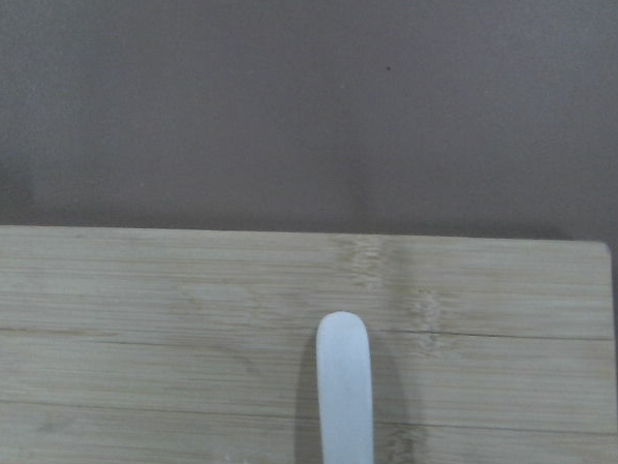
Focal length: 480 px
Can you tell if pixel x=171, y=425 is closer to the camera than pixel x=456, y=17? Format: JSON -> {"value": true}
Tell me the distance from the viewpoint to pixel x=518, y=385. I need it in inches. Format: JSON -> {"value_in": 6.3}
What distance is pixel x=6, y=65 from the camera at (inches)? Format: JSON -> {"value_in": 8.0}
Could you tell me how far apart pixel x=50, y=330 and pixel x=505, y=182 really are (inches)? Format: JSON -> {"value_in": 7.0}
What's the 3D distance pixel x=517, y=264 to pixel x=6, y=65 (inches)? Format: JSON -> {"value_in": 8.6}
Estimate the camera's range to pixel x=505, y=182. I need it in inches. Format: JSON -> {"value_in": 7.3}
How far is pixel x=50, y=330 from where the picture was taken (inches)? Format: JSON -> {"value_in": 6.6}
